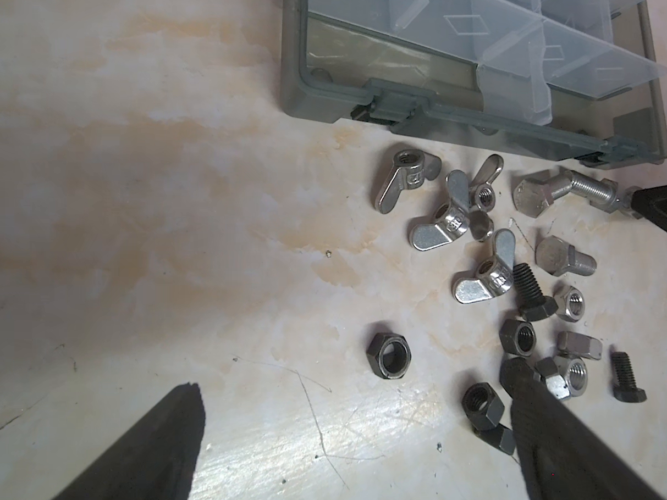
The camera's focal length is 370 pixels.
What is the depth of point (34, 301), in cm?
14.3
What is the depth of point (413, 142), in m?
0.232
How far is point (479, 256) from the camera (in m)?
0.244
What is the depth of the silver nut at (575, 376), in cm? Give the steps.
True size ≈ 2.8 cm
Edges: (565, 356), (584, 391)
Size in pixels = √((584 − 565)² + (391 − 356)²) = 40 px
Depth = focal length × true size / size in pixels = 370 × 2.8 / 40 = 25.9 cm
